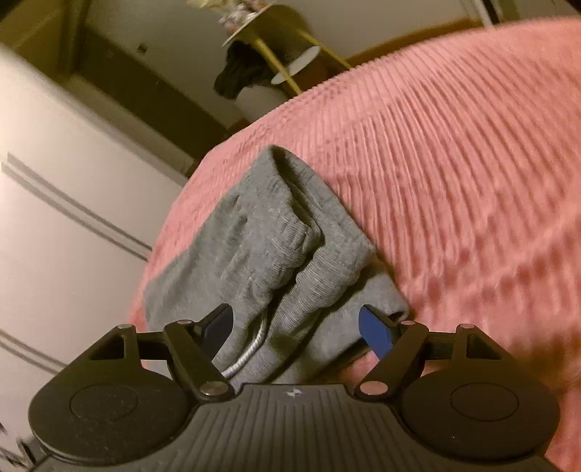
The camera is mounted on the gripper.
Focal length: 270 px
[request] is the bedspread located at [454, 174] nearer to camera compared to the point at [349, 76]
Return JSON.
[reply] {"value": true}
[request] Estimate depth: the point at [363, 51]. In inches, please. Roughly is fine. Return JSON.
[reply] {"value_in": 63}
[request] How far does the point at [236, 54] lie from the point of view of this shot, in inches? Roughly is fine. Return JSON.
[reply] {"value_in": 65}
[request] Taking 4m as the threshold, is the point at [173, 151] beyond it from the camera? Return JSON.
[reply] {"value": false}
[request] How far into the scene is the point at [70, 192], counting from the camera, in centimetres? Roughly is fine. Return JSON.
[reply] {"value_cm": 105}
